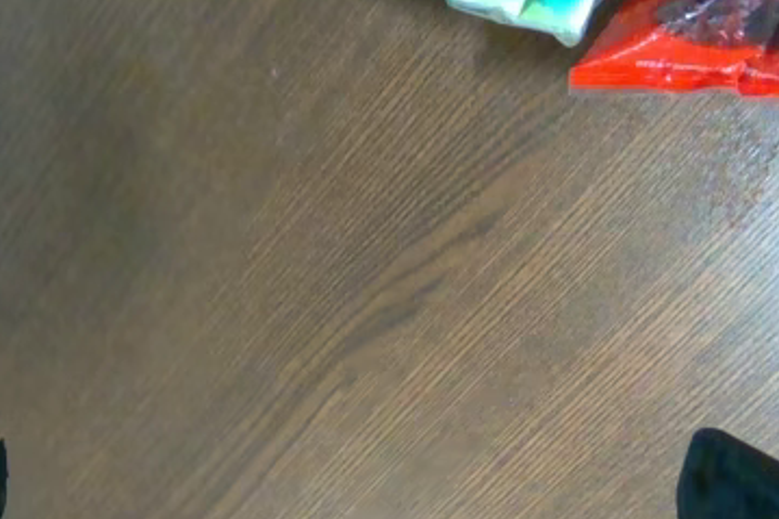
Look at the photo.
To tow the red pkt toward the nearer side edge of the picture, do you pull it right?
Yes.
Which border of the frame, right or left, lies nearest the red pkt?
Right.
